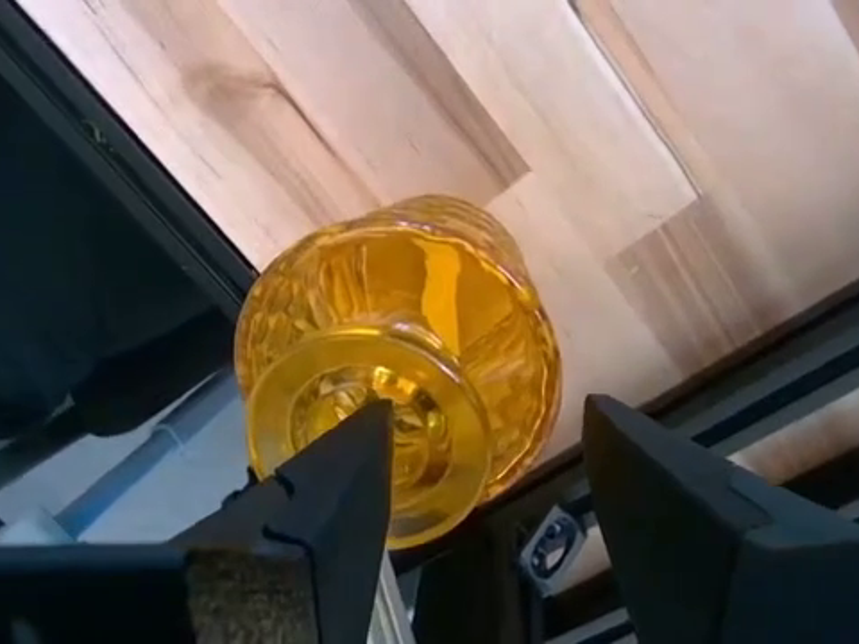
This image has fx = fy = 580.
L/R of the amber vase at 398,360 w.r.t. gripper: Left.
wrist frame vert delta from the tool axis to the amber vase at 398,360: Up: 1.5 cm.
